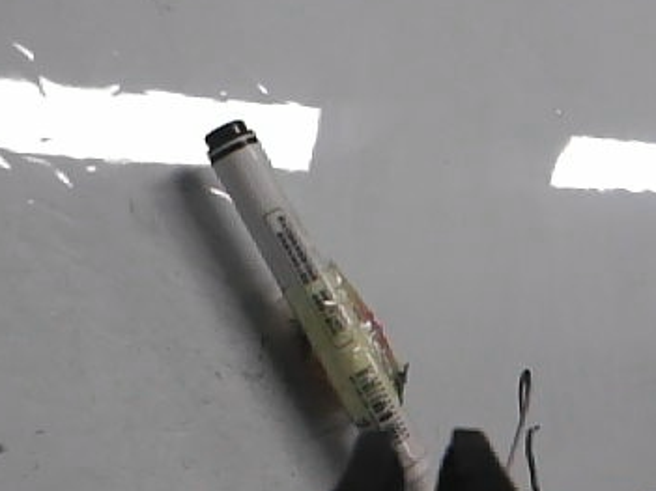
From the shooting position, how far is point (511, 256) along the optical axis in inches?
13.38

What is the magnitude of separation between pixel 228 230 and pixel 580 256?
0.152 m

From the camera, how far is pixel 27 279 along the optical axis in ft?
0.819

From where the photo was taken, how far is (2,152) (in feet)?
0.839

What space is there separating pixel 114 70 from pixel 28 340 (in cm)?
8.3

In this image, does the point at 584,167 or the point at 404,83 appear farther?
the point at 584,167

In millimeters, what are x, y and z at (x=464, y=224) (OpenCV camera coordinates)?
(50, -7, 332)

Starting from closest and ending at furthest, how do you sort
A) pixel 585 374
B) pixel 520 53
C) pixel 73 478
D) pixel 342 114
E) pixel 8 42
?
pixel 73 478 → pixel 8 42 → pixel 342 114 → pixel 585 374 → pixel 520 53

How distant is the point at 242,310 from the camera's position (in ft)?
0.911

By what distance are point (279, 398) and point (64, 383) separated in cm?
6.1

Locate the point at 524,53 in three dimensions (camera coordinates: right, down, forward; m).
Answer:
(0.081, -0.080, 0.375)

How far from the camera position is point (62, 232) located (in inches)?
10.14

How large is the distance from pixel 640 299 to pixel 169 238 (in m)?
0.202

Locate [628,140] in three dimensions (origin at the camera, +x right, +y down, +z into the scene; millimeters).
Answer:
(133, -46, 397)

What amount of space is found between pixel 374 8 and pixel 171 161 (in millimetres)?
106

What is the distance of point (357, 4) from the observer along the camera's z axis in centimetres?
33.4

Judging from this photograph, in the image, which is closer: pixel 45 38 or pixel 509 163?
pixel 45 38

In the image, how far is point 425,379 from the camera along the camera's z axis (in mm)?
304

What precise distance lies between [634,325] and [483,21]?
0.453 feet

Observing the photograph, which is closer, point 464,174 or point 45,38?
point 45,38

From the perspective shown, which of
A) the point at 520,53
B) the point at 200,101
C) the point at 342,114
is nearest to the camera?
the point at 200,101

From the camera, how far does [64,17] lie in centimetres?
27.5

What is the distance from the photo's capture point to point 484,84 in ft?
1.174
